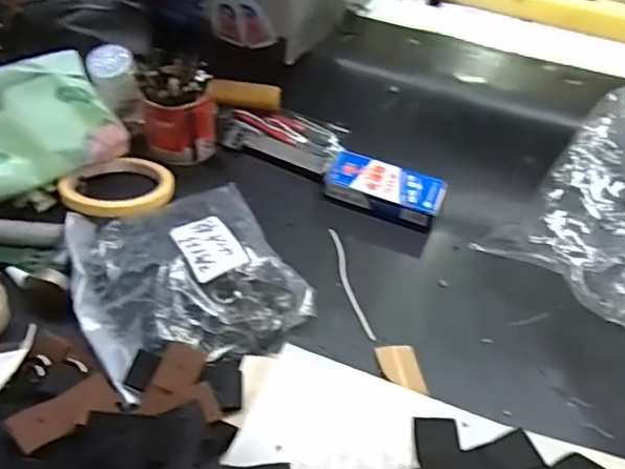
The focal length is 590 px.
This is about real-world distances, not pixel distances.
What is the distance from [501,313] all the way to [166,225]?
0.28 metres

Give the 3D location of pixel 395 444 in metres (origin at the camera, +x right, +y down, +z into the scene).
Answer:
(0.049, 0.123, 0.347)

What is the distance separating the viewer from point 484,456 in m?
0.33

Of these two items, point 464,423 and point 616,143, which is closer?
point 464,423

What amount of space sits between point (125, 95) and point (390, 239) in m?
0.29

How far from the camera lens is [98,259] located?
46.8 cm

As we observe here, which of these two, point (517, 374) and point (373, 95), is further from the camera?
point (373, 95)

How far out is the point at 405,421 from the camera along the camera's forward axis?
1.177ft

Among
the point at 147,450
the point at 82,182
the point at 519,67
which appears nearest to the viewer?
the point at 147,450

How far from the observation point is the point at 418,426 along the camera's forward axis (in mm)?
353

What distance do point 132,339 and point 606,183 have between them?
1.242 feet

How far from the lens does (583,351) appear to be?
46.3 cm

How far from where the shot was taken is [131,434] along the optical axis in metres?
0.33

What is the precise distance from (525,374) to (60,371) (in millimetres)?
332

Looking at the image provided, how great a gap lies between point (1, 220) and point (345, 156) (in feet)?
1.00

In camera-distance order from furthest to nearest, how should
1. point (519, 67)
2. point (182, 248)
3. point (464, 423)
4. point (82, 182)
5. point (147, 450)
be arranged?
point (519, 67) → point (82, 182) → point (182, 248) → point (464, 423) → point (147, 450)

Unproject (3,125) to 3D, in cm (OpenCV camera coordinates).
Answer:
(-24.7, -8.7, 47.9)

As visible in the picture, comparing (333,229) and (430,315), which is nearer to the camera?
(430,315)

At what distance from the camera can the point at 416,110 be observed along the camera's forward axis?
1.862ft

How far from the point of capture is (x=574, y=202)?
0.47m

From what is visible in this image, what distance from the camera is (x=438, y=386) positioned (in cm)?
43.0

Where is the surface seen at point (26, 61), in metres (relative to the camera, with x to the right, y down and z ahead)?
(-0.237, -0.144, 0.498)

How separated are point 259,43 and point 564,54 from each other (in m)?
0.32
